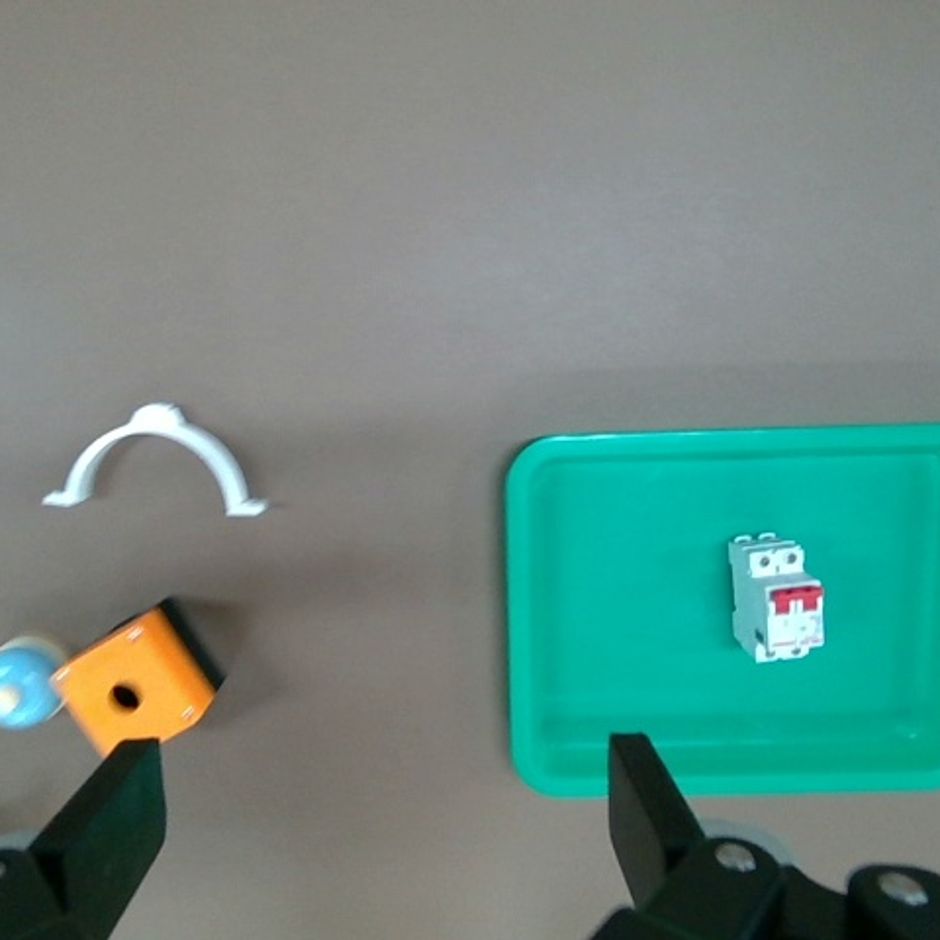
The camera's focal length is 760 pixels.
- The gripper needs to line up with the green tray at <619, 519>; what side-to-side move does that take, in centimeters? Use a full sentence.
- I need to move sideways to line up with the green tray at <619, 519>, and the move is 14.5 centimeters to the right.
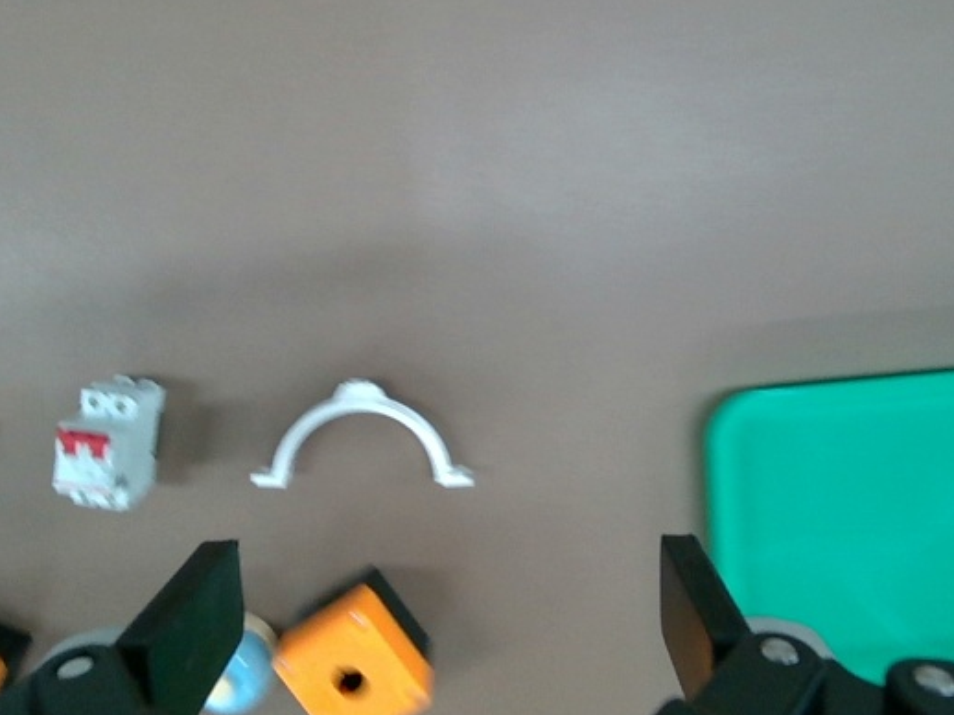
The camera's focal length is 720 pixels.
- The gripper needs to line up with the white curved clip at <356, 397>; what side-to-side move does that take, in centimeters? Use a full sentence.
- I need to move sideways to line up with the white curved clip at <356, 397>, and the move is 8.5 centimeters to the left.
